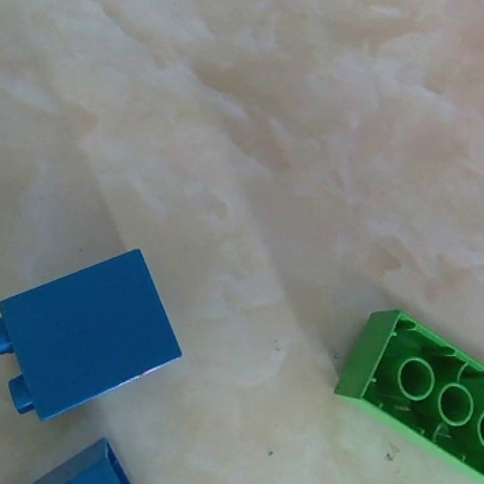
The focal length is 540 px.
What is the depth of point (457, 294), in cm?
20.4
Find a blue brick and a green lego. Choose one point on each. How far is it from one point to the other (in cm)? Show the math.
Blue brick: pixel (91, 329), depth ≈ 13.8 cm
Green lego: pixel (405, 374), depth ≈ 17.7 cm
Gap across the image ≈ 9.6 cm
Depth gap = 17.7 - 13.8 = 3.9 cm
Straight-line distance = √(gap across the image² + depth gap²) = √(9.6² + 3.9²) = 10.4 cm
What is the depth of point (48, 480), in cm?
14.5
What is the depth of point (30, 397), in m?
0.13
